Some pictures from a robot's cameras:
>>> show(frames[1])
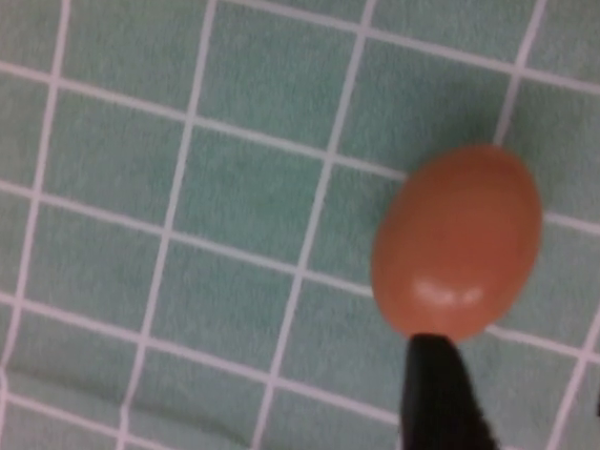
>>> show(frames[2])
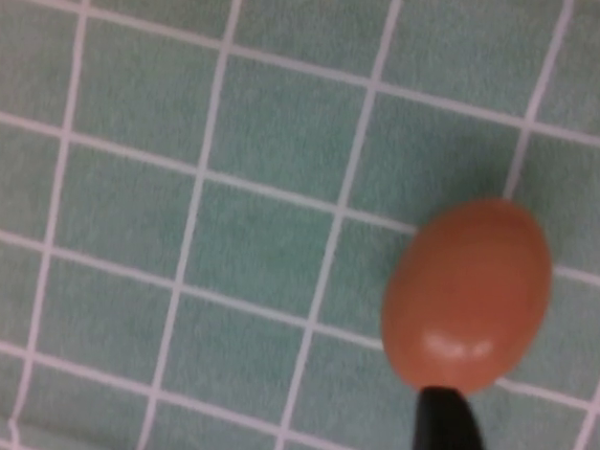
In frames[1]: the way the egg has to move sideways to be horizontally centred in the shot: left.
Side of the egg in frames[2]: right.
